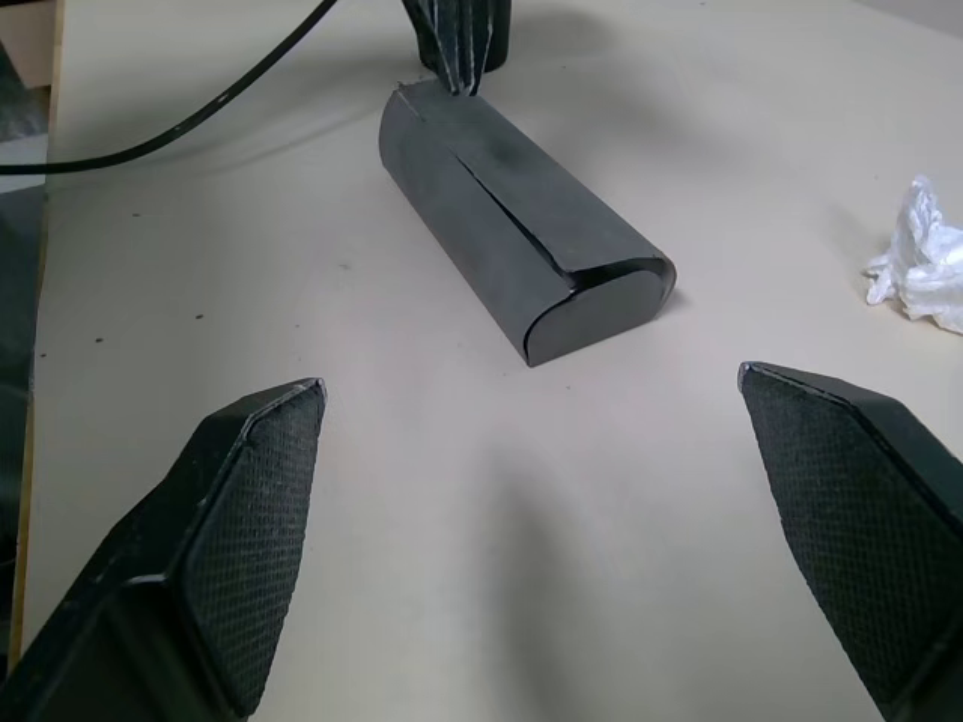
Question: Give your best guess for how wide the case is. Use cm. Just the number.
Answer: 6.1

